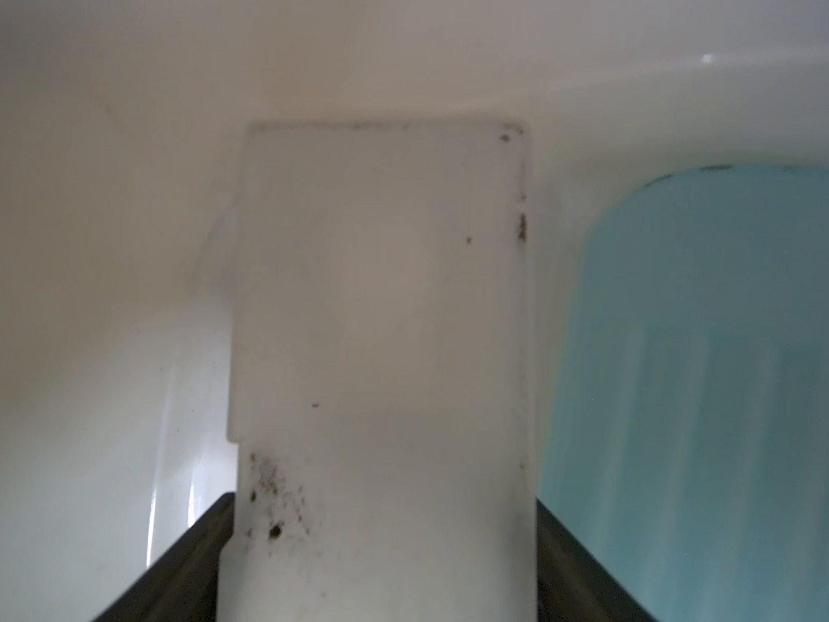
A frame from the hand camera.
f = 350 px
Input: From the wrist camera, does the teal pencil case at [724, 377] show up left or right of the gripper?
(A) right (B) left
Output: (A)
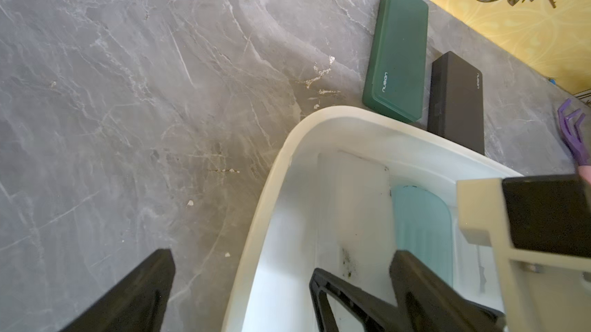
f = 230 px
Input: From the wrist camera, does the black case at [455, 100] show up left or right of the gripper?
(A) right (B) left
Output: (A)
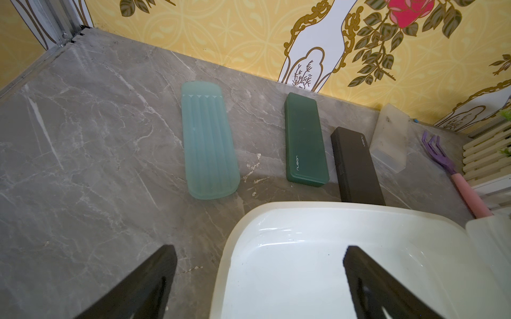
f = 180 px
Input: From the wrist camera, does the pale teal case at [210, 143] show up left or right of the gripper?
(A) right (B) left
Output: (B)
